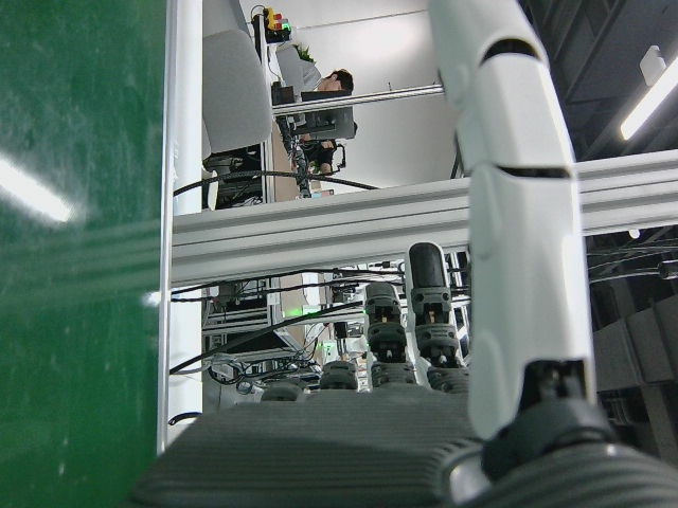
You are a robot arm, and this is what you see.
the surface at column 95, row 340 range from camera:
0.203 m
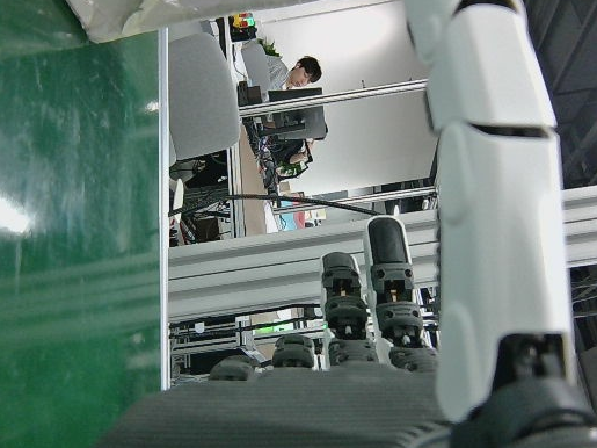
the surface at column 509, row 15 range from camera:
0.083 m
